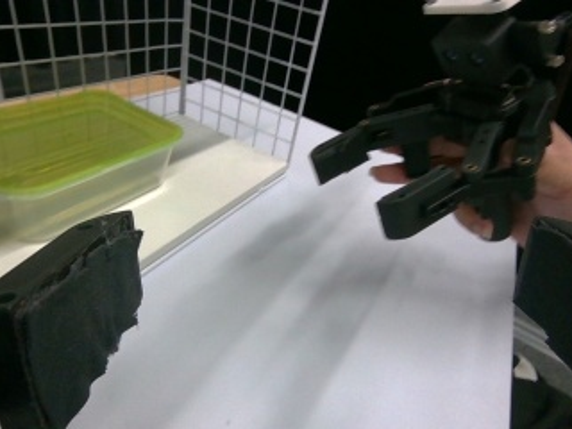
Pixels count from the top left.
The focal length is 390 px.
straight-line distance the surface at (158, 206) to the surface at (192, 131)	154 mm
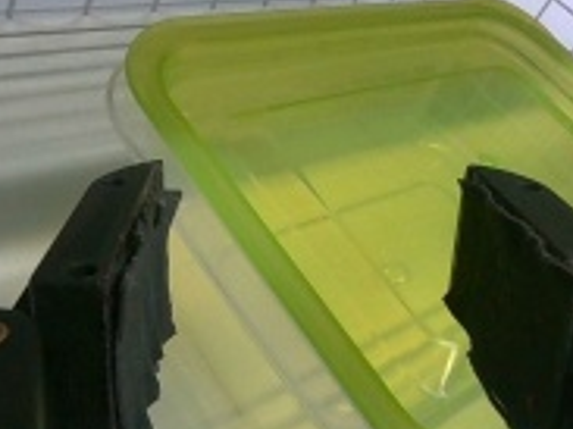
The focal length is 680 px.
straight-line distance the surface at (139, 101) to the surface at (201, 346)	60 mm
